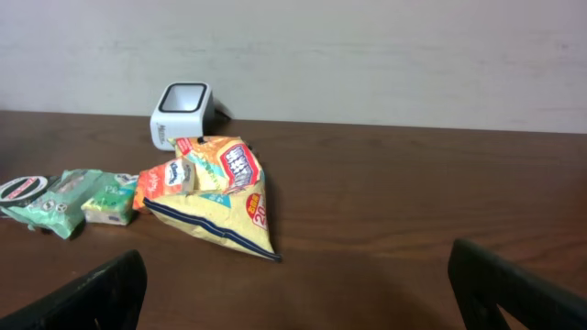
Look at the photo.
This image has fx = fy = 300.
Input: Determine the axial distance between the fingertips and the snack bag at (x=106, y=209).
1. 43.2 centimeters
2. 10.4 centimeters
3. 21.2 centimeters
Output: 3
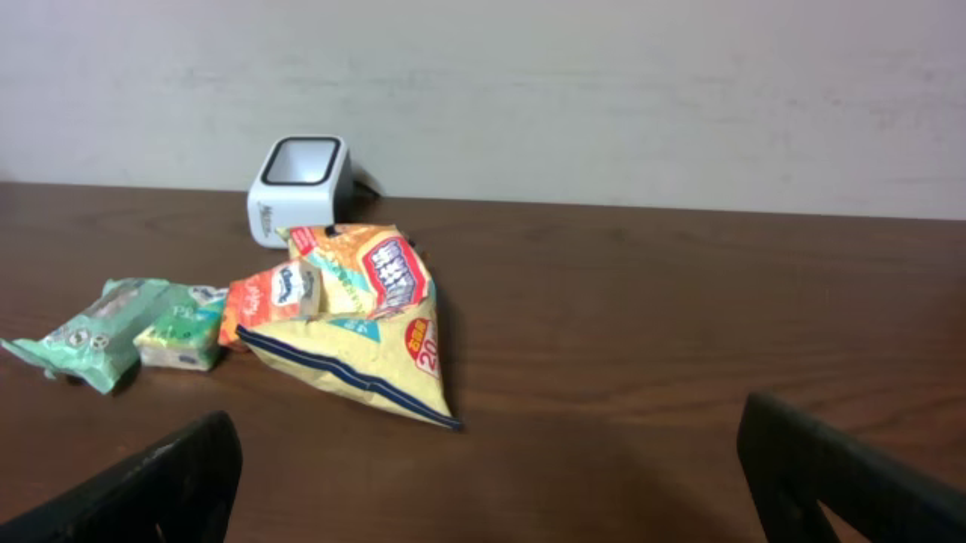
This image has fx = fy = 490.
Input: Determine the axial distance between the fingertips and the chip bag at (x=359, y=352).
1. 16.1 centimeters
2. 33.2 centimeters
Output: 1
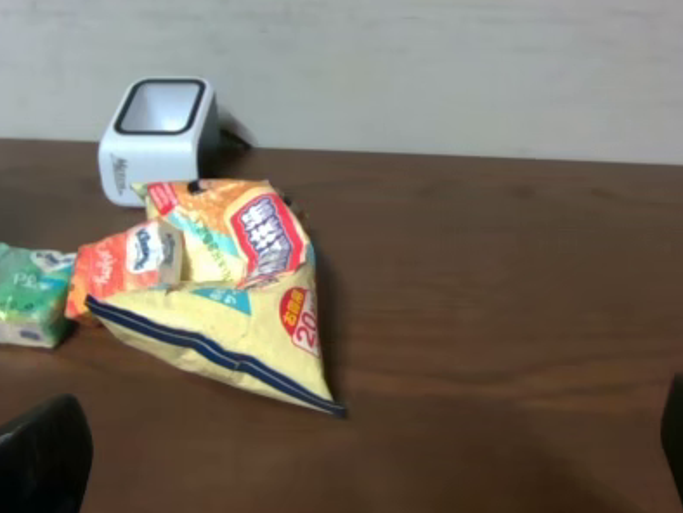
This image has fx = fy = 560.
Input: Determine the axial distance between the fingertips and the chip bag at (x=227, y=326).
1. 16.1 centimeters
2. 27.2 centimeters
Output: 1
